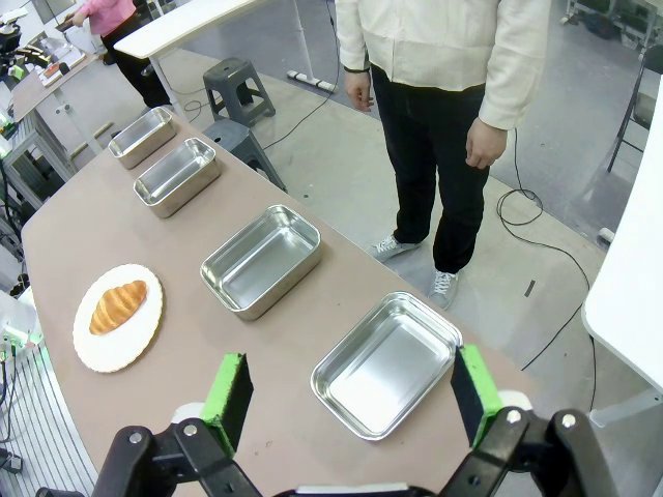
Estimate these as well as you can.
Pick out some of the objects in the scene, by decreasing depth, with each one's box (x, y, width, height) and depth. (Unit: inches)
gray plastic stool: [203, 58, 73, 69]; 79.4 in
gray plastic stool: [203, 118, 84, 74]; 63.0 in
white table: [114, 0, 221, 117]; 59.1 in
rectangular metal tray: [109, 108, 67, 61]; 35.1 in
rectangular metal tray: [134, 138, 87, 79]; 31.5 in
rectangular metal tray: [201, 205, 120, 115]; 25.1 in
croissant: [89, 281, 58, 54]; 23.3 in
white plate: [73, 264, 90, 109]; 22.7 in
rectangular metal tray: [311, 292, 151, 148]; 19.7 in
white table: [582, 89, 81, 338]; 18.6 in

